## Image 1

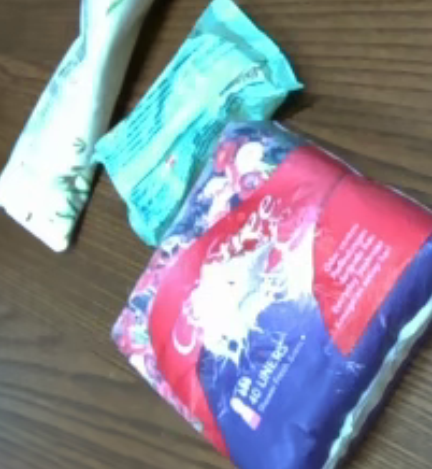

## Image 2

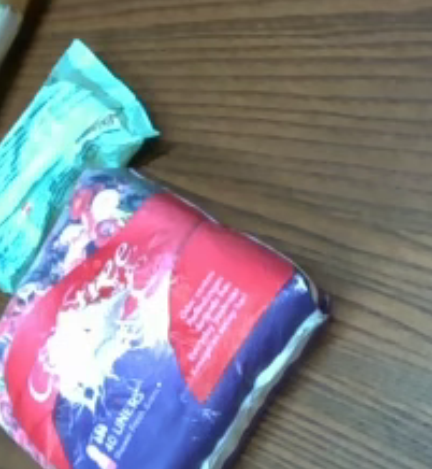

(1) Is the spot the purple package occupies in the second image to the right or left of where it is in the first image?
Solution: left
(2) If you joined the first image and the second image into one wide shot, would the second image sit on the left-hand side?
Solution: no
